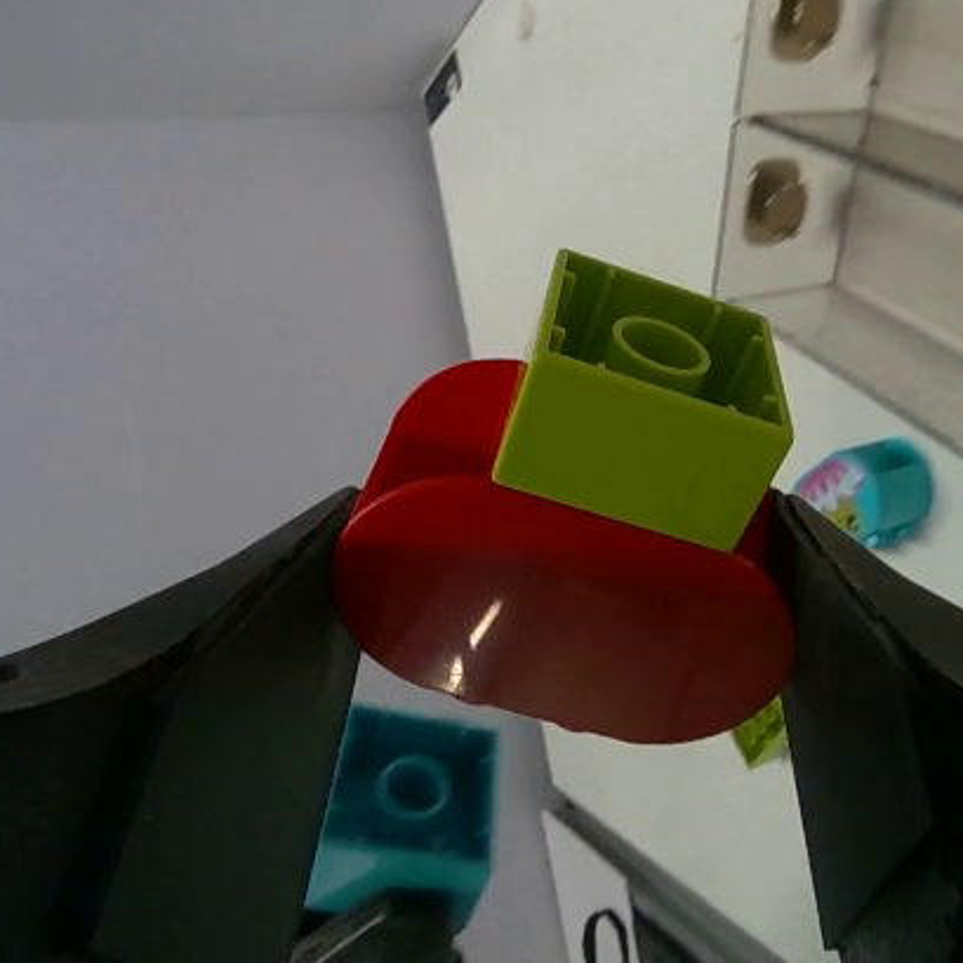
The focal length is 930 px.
So how far away from us is the green brick located at <651, 420> in this picture?
Answer:
~0.105 m
What's the actual width across the green brick located at <651, 420>?
Answer:
~0.031 m
